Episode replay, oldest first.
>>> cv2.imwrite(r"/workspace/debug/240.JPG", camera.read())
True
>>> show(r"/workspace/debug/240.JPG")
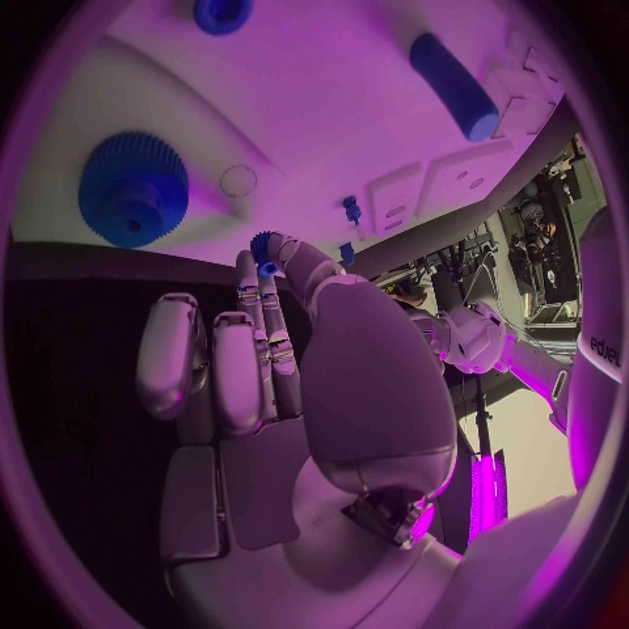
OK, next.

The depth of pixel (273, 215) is 14.0 cm.
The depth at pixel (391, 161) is 11.2 cm.
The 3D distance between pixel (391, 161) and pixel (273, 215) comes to 10.4 cm.
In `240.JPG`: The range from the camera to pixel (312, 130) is 7.2 cm.
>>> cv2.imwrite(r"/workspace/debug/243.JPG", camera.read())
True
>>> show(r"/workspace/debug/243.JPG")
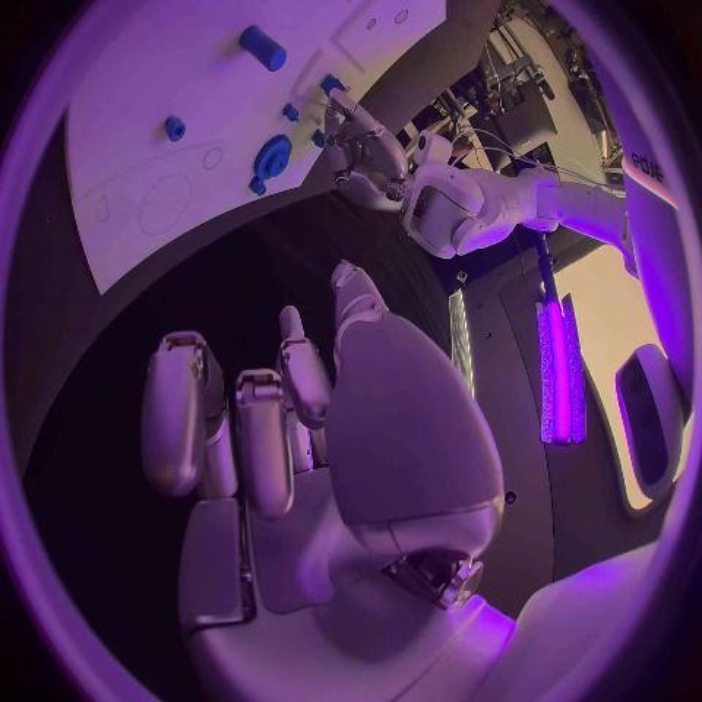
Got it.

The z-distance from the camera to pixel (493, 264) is 220.3 cm.
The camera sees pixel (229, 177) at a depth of 18.8 cm.
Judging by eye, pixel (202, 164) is 13.6 cm from the camera.
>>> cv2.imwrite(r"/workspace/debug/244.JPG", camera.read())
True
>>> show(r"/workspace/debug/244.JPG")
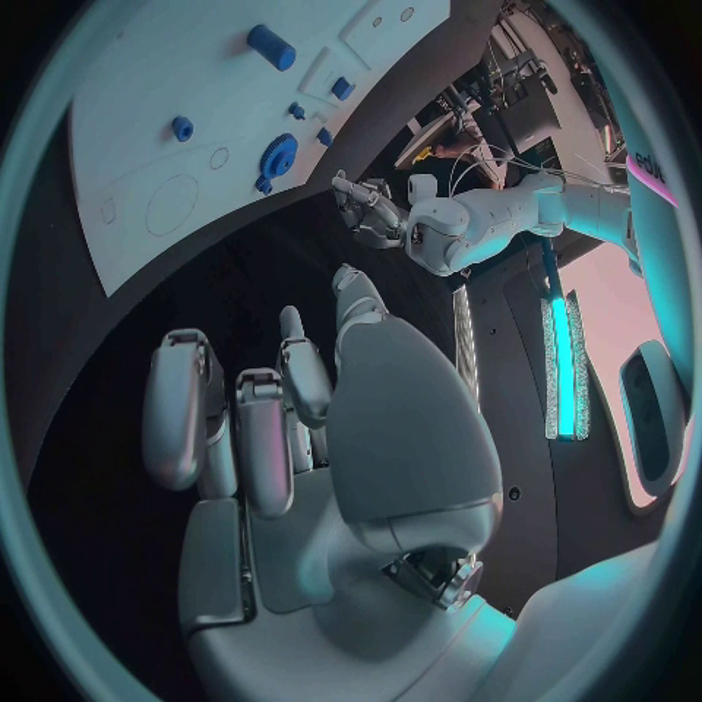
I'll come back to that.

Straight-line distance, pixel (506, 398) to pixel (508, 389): 6.9 cm.
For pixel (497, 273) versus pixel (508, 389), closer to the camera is pixel (508, 389).
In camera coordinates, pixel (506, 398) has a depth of 126.3 cm.
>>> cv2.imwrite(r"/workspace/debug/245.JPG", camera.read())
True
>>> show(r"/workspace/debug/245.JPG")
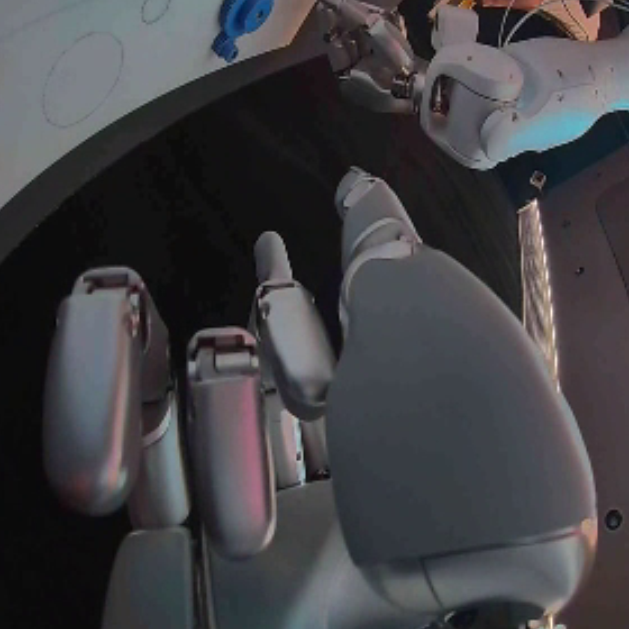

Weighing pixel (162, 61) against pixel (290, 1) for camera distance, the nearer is pixel (162, 61).
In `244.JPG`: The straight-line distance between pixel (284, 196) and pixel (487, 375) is 189.1 cm.
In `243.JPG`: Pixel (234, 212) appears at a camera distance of 28.4 cm.
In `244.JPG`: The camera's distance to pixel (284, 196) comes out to 37.1 cm.
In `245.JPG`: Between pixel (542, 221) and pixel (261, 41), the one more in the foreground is pixel (261, 41).
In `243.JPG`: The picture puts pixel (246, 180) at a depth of 22.2 cm.
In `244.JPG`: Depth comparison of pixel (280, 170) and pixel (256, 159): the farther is pixel (280, 170).
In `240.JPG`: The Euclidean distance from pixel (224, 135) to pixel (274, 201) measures 6.3 cm.
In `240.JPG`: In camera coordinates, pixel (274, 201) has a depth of 12.4 cm.
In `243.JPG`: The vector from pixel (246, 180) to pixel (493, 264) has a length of 307.2 cm.
